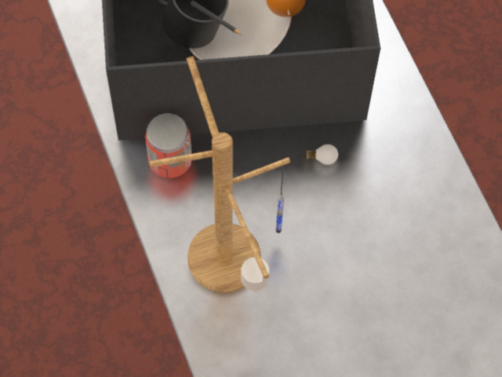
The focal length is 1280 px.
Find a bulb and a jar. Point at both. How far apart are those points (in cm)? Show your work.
Bulb: pixel (324, 154), depth ≈ 200.6 cm
Jar: pixel (168, 144), depth ≈ 193.1 cm
Offset across the image ≈ 23.9 cm
Depth offset = 200.6 − 193.1 = 7.5 cm
Straight-line distance = √(offset across the image² + depth offset²) = √(23.9² + 7.5²) = 25.0 cm
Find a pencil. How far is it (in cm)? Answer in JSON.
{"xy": [215, 17], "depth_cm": 197.6}
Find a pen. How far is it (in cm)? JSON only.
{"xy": [279, 214], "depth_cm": 187.1}
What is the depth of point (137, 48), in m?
2.11
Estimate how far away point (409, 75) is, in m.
2.10
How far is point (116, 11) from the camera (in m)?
2.14
